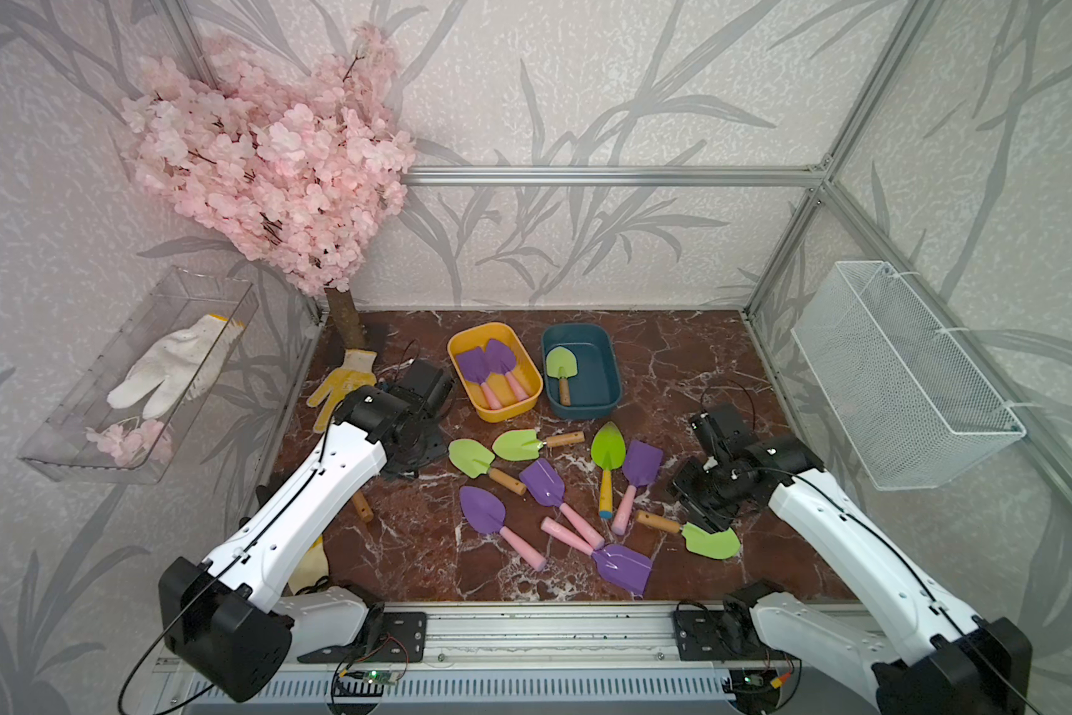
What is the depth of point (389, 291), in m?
1.23
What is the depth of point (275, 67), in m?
0.82
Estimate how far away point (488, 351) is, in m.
1.12
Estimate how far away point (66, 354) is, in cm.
59.0
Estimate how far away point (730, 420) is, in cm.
62.9
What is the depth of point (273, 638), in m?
0.42
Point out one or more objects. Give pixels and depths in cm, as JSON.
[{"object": "green square shovel wooden handle", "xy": [560, 363], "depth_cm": 110.8}, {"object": "yellow storage box", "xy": [501, 379], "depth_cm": 108.1}, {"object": "dark teal storage box", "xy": [595, 392], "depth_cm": 104.6}, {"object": "white cotton glove", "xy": [186, 363], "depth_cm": 70.4}, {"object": "aluminium front rail", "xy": [627, 639], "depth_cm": 76.4}, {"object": "pink blossom sprig on shelf", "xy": [137, 446], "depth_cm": 60.0}]
